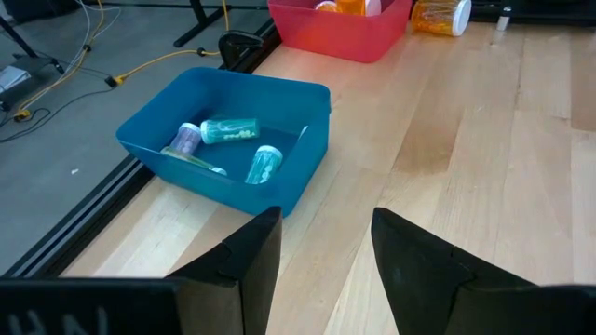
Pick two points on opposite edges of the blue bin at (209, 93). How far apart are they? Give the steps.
Actual size ≈ 20.2 cm
Opposite edges: (122, 125), (323, 154)
Apparent size = √((323 − 122)² + (154 − 125)²) = 203 px
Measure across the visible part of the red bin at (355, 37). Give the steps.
Actual size ≈ 18.9 cm
Opposite edges: (278, 31), (404, 31)
Apparent size = 404 − 278 = 126 px
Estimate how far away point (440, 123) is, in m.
0.321
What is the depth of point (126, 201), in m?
0.322
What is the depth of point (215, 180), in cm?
24.8
